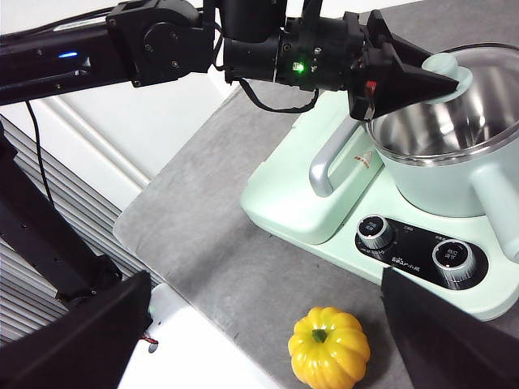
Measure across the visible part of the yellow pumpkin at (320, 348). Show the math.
Physical size ≈ 8.0 cm
Opposite edges: (289, 348), (369, 348)
Size in the image = 369 - 289 = 80 px
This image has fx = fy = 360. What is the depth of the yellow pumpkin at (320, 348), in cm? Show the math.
Distance from the camera = focal length · physical size / size in the image = 360 · 8.0 / 80 = 36.0 cm
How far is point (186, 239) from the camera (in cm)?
69.0
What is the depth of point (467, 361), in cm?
7.8
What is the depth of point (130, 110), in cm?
145.4
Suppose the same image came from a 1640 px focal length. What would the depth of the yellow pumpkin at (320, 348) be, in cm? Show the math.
Distance from the camera = focal length · physical size / size in the image = 1640 · 8.0 / 80 = 164.0 cm
